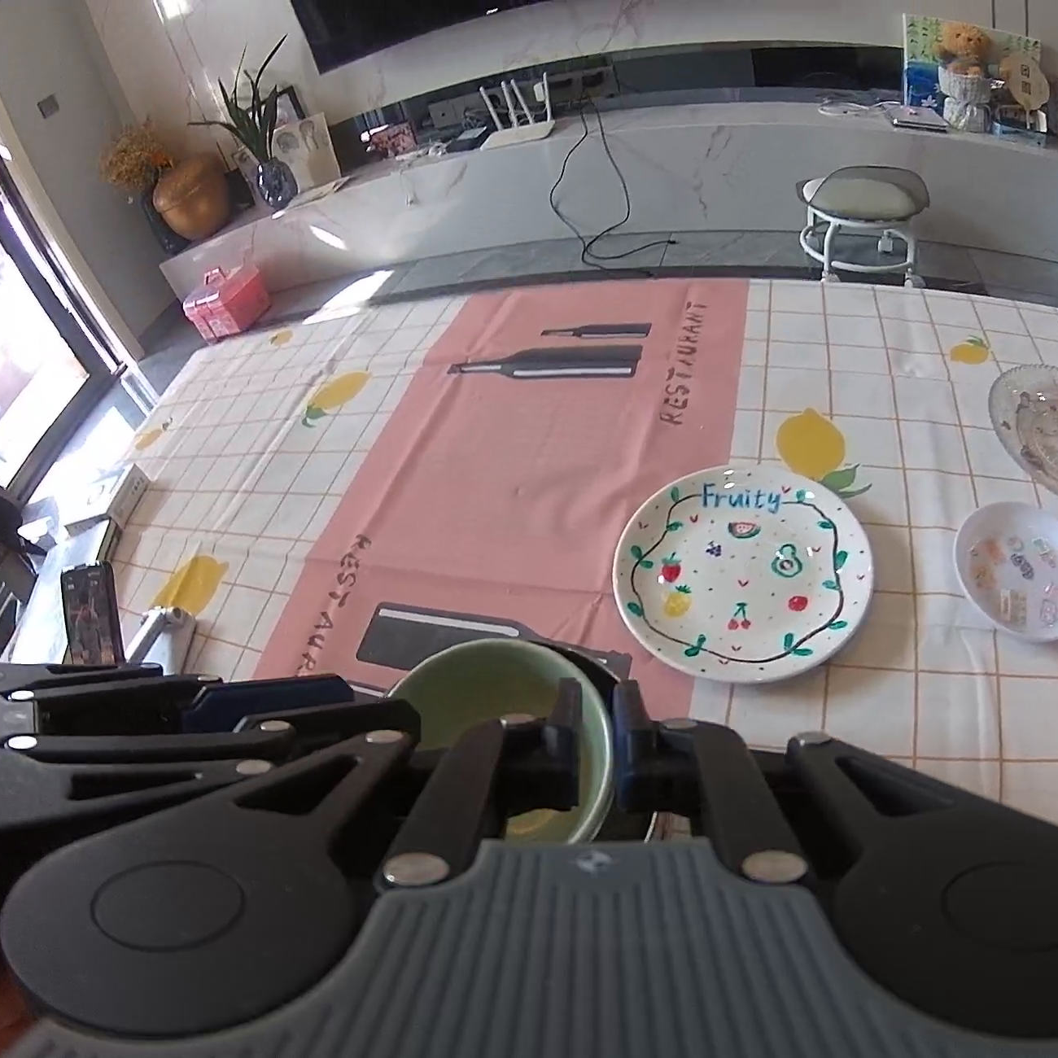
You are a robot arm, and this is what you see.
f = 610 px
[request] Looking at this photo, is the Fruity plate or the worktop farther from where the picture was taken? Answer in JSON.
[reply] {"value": "Fruity plate"}
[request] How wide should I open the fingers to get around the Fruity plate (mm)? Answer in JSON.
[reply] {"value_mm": 143}
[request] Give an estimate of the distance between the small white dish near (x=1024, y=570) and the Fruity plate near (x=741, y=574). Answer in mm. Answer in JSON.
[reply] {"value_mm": 170}
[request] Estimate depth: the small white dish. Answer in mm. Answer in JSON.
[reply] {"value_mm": 287}
